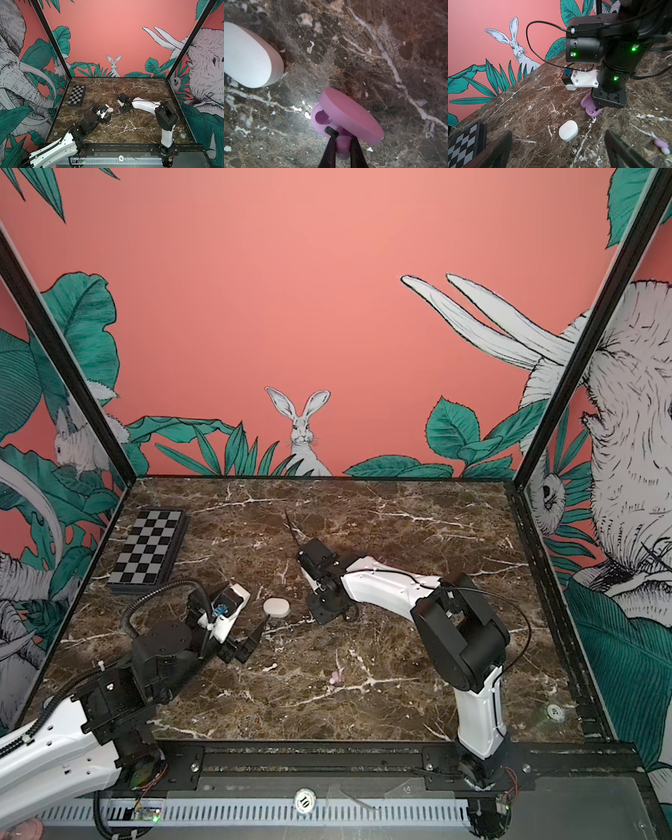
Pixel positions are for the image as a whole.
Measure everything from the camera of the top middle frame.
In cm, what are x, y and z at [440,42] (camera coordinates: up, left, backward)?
(4.1, -11.1, -9.4)

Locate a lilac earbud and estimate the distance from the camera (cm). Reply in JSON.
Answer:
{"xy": [343, 145], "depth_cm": 7.9}

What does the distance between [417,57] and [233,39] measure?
0.176 m

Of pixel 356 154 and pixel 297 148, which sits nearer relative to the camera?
pixel 356 154

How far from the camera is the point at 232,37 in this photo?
0.086 metres

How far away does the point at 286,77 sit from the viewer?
114mm

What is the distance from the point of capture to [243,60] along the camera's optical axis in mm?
88

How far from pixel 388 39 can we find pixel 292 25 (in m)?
0.103

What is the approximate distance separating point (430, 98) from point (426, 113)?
0.059 feet

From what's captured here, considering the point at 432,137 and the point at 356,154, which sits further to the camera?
the point at 432,137

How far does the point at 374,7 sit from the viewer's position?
0.095 metres

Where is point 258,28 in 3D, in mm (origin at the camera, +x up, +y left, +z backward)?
(56, 82, -108)

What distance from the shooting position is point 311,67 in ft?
0.360

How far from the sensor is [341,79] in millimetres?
109

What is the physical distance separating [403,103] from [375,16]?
9.6cm

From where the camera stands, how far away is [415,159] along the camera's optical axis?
4.56 inches

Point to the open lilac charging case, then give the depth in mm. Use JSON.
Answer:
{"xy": [351, 116], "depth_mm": 60}

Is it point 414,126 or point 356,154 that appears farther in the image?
point 414,126

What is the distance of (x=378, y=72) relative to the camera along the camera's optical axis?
104 mm
